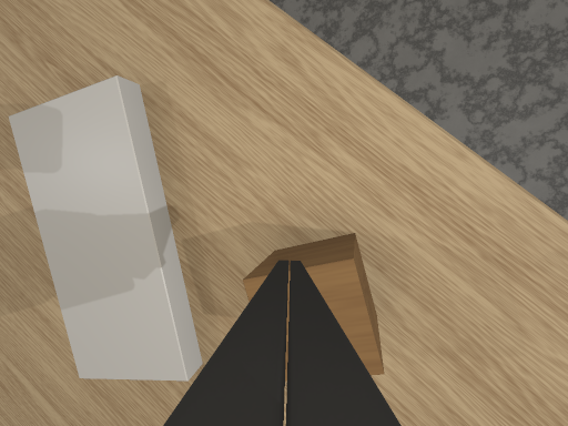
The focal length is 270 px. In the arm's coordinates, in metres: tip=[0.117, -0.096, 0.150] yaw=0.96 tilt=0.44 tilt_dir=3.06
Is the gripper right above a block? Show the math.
Block: pixel (336, 290)
Going straight down, the gripper lands at: (319, 226)
Error right in the image ≈ 0.018 m
Error up in the image ≈ -0.018 m
Image right, in the arm's axes = (cos(yaw), sin(yaw)) = (cos(0.96), sin(0.96)) = (0.574, 0.819)
Image up, in the arm's axes = (-sin(yaw), cos(yaw)) = (-0.819, 0.574)
Move = error right * image right + error up * image up = 0.018 * (0.574, 0.819) + (-0.018) * (-0.819, 0.574) = (0.025, 0.004) m
Target = tip + move = (0.117, -0.096) + (0.025, 0.004) = (0.142, -0.092) m
Length of the move = sqrt(0.025^2 + 0.004^2) = 0.025 m
Lined up (within 0.02 m)? 0.025 >= 0.02, so no
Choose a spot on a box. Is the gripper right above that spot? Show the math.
Box: pixel (108, 233)
Going straight down, the gripper lands at: (319, 226)
Error right in the image ≈ -0.158 m
Error up in the image ≈ -0.014 m
Image right, in the arm's axes = (cos(yaw), sin(yaw)) = (cos(0.96), sin(0.96)) = (0.574, 0.819)
Image up, in the arm's axes = (-sin(yaw), cos(yaw)) = (-0.819, 0.574)
Move = error right * image right + error up * image up = -0.158 * (0.574, 0.819) + (-0.014) * (-0.819, 0.574) = (-0.079, -0.137) m
Target = tip + move = (0.117, -0.096) + (-0.079, -0.137) = (0.038, -0.233) m
Length of the move = sqrt((-0.079)^2 + (-0.137)^2) = 0.158 m
Lined up (within 0.02 m)? 0.158 >= 0.02, so no
